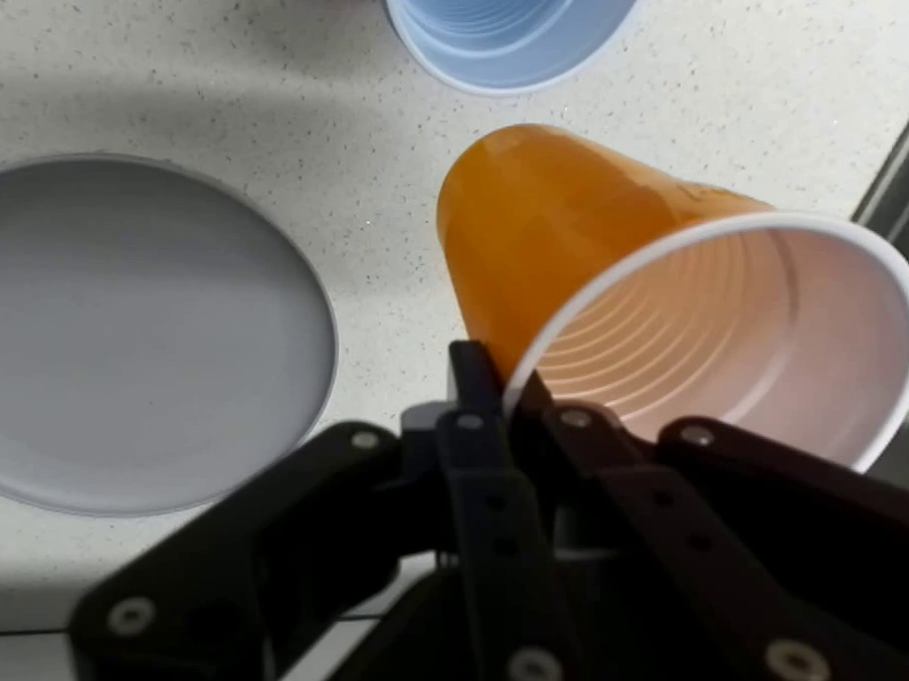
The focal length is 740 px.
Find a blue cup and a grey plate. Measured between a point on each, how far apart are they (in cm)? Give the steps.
Blue cup: at (503, 21), depth: about 29.2 cm
Grey plate: at (101, 330), depth: about 43.9 cm
Difference across the image: about 24.3 cm
Depth difference = 43.9 - 29.2 = 14.7 cm
Total distance = sqrt(difference across the image^2 + depth difference^2) = sqrt(24.3^2 + 14.7^2) = 28.4 cm
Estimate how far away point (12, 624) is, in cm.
59.8
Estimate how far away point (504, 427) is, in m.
0.13
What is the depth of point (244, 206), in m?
0.40
